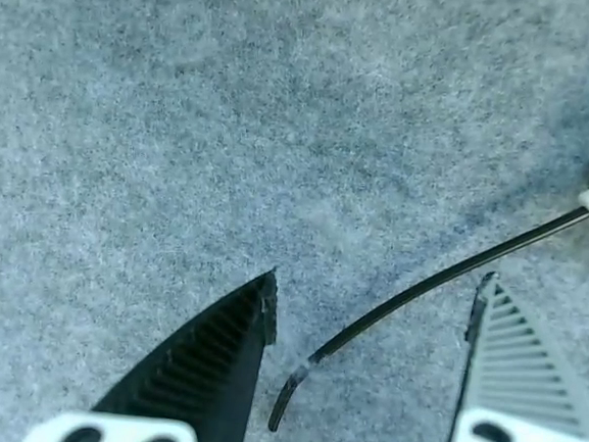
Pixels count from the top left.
Looking through the camera, the surface at (98, 254) is about 7 in away.
For the surface at (538, 82) versus the surface at (125, 6), the deeper object is the surface at (125, 6).
The 3D distance between the surface at (125, 6) and the surface at (538, 82) comes to 6 in.
The surface at (203, 215) is at a depth of 7 in.
The distance between the camera and the surface at (407, 315) comes out to 6 in.
